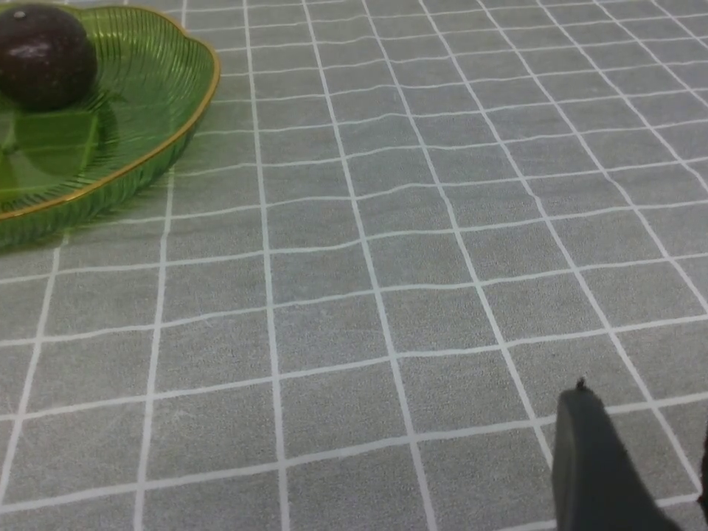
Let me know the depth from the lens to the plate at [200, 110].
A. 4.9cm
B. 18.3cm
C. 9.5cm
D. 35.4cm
D. 35.4cm
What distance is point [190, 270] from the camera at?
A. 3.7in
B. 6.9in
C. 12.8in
C. 12.8in
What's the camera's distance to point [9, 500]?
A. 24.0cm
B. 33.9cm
A. 24.0cm
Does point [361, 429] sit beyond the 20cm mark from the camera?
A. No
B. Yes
B. Yes
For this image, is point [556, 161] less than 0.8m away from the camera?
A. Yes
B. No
A. Yes
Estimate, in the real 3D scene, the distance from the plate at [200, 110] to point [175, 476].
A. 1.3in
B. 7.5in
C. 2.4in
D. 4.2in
B. 7.5in
